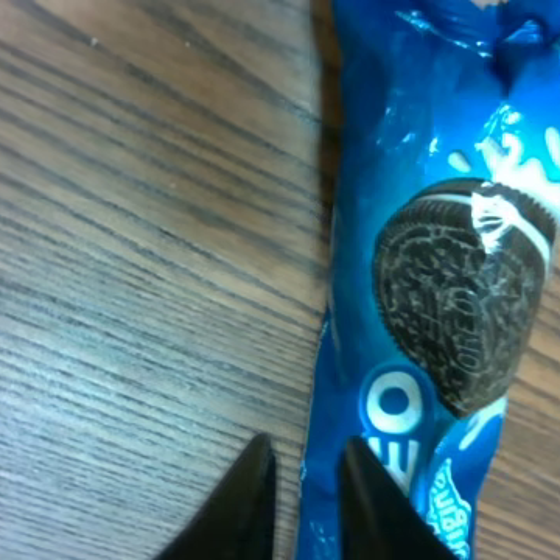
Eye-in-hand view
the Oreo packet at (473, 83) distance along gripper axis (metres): 0.019
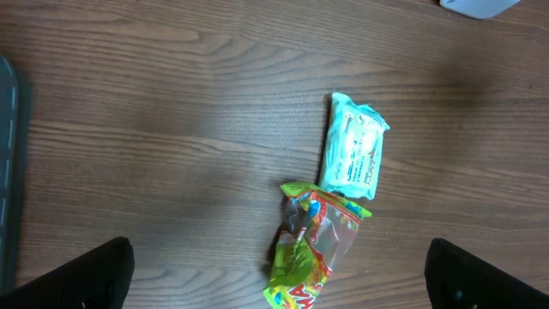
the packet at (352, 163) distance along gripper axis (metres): 0.230
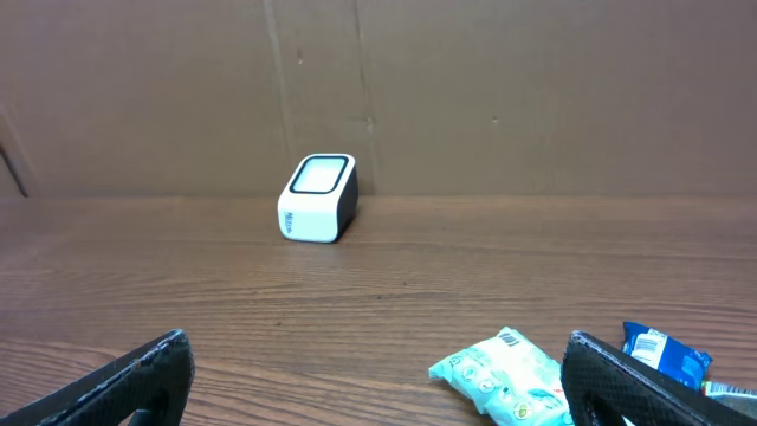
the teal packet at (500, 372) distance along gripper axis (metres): 0.122
